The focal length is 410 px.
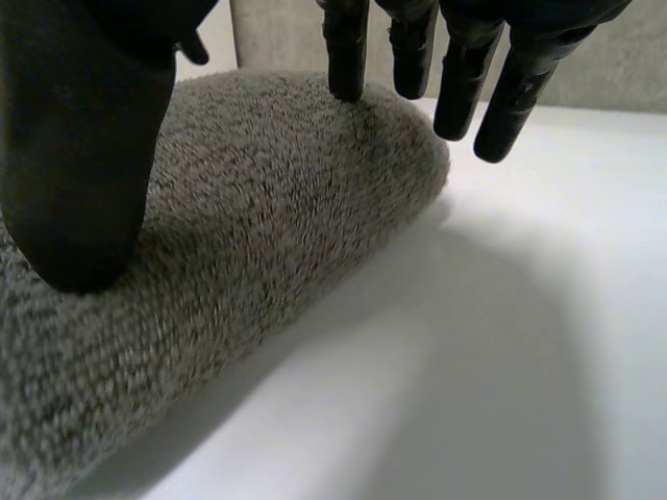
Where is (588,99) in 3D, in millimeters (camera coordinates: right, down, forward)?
(338, -192, 532)

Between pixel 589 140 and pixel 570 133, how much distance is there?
24 mm

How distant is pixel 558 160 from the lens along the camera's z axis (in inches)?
16.43

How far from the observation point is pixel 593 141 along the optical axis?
45.0 cm

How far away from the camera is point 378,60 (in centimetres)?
68.5

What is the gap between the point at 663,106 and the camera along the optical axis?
19.24 inches

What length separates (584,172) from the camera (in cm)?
39.1

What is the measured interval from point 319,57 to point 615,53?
462mm

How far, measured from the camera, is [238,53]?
0.87 meters

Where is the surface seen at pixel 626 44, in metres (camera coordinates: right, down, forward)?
(0.356, -0.243, 0.488)

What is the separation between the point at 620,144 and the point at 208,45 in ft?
2.38

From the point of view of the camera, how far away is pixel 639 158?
406mm

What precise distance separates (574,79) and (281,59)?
0.52 m

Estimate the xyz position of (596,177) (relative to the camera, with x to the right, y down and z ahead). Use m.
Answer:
(0.249, -0.065, 0.380)

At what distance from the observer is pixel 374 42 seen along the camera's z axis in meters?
0.68

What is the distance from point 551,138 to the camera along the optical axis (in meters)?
0.47
